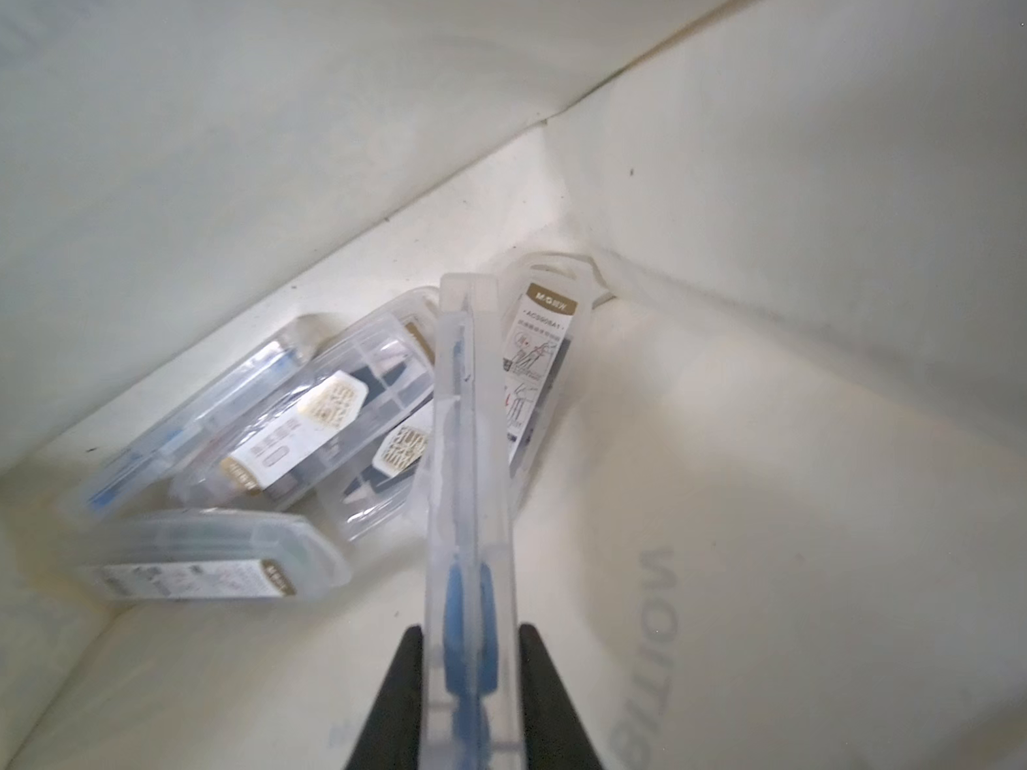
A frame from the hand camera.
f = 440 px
> open gripper how much for the white label at (321, 415), in centimetres? No need to be exact.
2 cm
> How long is the white label at (321, 415) from one end to the other, in centimetres? No need to be exact.
7 cm
> Estimate how far from the lens the white label at (321, 415) is. Use centimetres. No need to be exact.
19 cm
